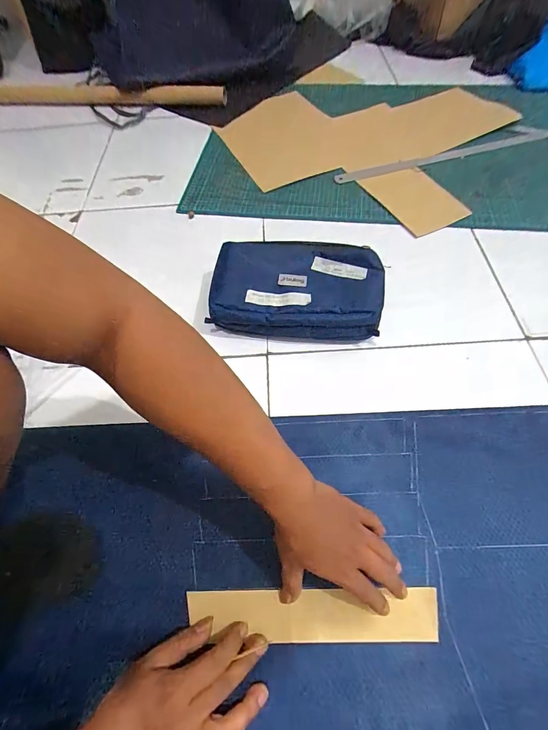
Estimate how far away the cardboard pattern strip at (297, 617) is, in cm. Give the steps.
Edge pixels: (189, 619), (437, 614)
Physical span ~ 26.4 cm
Apparent span = sqrt((437 - 189)**2 + (619 - 614)**2) = 248 px
Focal length ~ 330 px
Distance from the camera = focal length * physical span / apparent span = 330 * 26.4 / 248 = 35.1 cm
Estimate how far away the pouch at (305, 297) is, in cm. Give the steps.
Edge pixels: (209, 287), (384, 297)
Physical span ~ 28.5 cm
Apparent span = sqrt((384 - 209)**2 + (297 - 287)**2) = 175 px
Distance from the camera = focal length * physical span / apparent span = 330 * 28.5 / 175 = 53.7 cm
